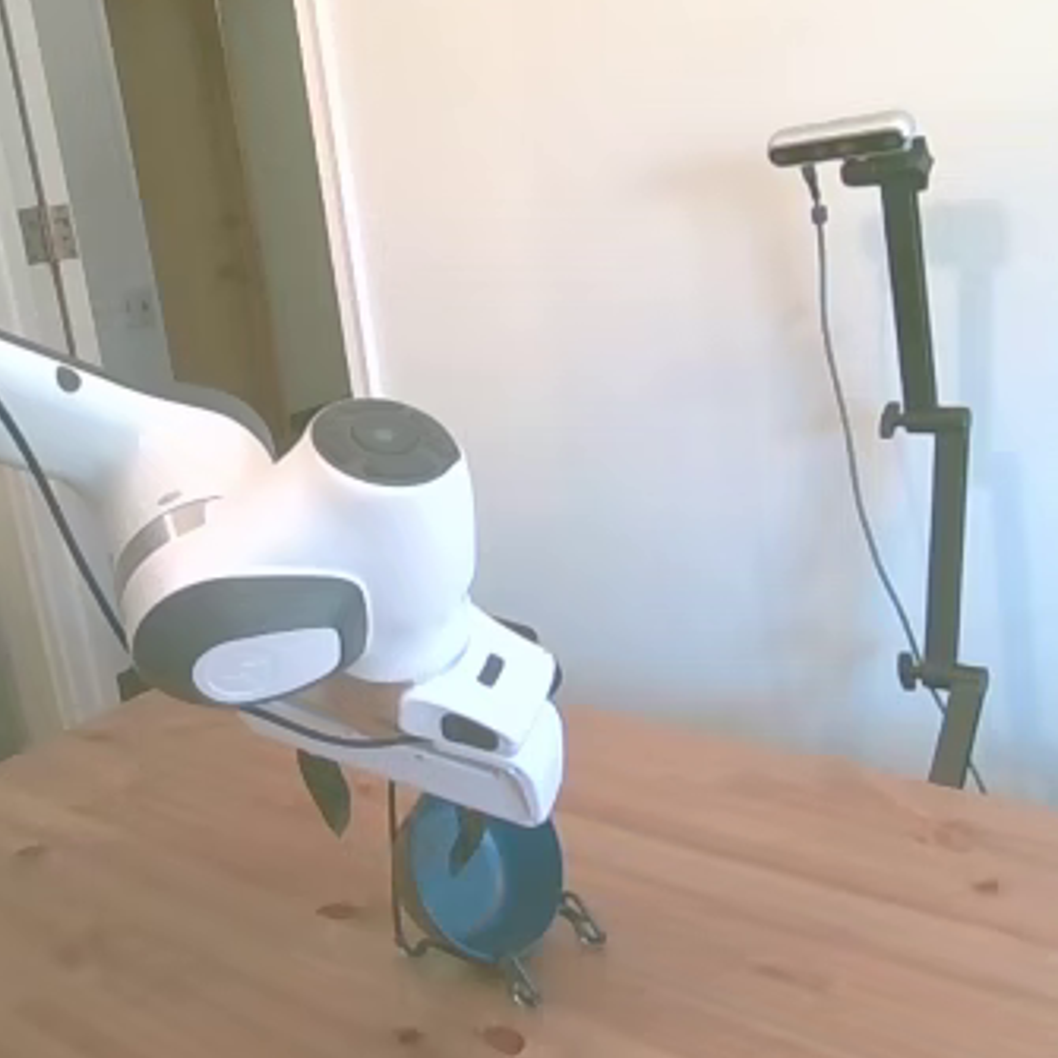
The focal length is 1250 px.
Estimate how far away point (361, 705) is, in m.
0.652
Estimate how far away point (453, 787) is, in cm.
71.4
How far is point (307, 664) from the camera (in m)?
0.584
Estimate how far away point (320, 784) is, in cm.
78.3
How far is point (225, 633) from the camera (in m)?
0.555
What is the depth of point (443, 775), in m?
0.710
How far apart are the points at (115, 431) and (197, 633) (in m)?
0.129
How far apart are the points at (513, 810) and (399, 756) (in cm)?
7.1
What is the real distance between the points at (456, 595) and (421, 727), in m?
0.084
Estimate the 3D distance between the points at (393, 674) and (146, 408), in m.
0.183
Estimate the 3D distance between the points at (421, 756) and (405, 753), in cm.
1.0
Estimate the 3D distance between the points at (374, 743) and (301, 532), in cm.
19.9
